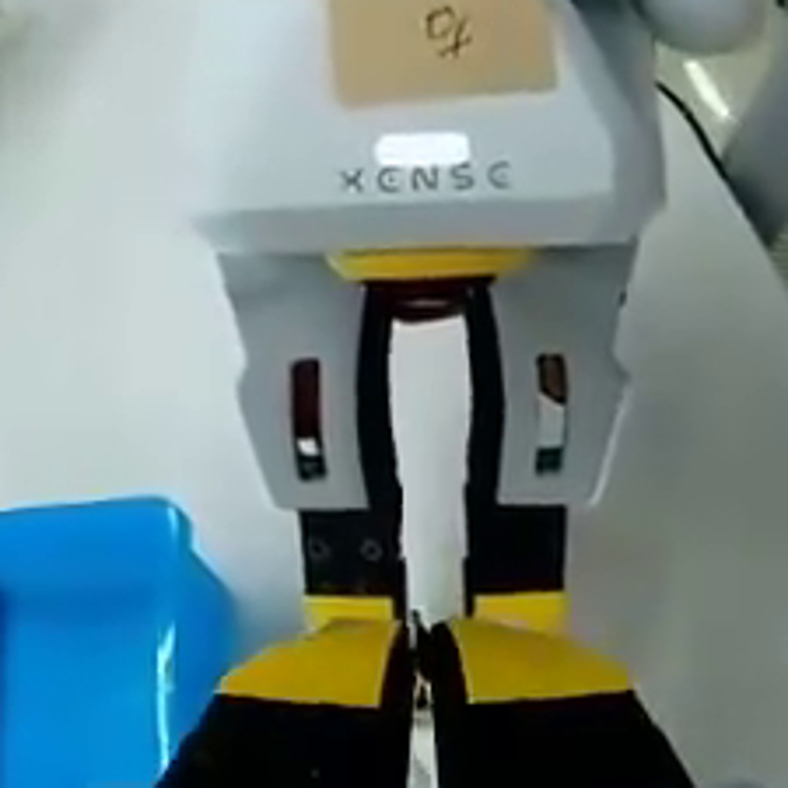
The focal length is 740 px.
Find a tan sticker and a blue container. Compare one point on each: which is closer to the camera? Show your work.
Tan sticker: pixel (429, 36), depth ~ 7.9 cm
Blue container: pixel (47, 642), depth ~ 21.7 cm
Comparison: 7.9 < 21.7
Closer: tan sticker
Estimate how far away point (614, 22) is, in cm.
9.9
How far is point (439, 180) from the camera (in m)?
0.080
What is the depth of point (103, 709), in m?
0.200
